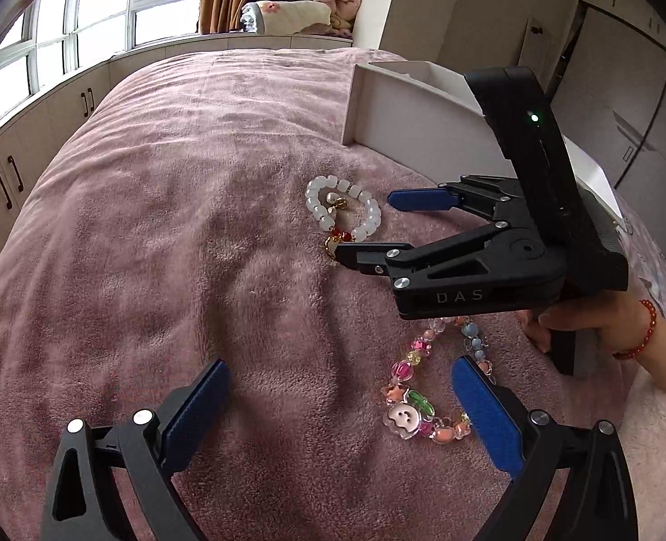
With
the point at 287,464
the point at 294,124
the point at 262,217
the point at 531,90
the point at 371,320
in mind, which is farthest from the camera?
the point at 294,124

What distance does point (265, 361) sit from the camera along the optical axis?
126 mm

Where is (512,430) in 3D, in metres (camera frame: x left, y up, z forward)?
(-0.052, -0.046, 0.058)

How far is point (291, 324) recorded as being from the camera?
5.51 inches

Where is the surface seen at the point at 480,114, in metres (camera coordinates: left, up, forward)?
(-0.118, 0.128, 0.175)

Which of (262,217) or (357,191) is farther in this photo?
(357,191)

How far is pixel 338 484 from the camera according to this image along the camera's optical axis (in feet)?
0.30

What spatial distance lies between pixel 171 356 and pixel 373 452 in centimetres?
10.5

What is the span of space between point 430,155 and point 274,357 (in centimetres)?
23.0

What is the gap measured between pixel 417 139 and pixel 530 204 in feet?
0.60

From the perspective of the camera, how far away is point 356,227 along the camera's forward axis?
19.5 cm

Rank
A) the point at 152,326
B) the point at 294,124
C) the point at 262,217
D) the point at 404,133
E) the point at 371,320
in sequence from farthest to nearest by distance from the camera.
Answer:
the point at 294,124, the point at 404,133, the point at 262,217, the point at 371,320, the point at 152,326

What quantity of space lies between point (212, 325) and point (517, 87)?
0.552 ft

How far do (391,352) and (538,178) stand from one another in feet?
0.37

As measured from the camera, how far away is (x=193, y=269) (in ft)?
0.47

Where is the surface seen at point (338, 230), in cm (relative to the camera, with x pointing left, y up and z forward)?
(-0.4, 2.8, 19.0)

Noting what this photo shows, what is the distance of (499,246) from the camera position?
0.365ft

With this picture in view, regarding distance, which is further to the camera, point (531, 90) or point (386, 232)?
point (386, 232)

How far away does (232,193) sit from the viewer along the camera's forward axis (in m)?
0.19

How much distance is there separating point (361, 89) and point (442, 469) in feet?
1.02

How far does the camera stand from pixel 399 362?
0.14m

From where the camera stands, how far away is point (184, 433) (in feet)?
0.22

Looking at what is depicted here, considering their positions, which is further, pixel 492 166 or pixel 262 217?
pixel 492 166
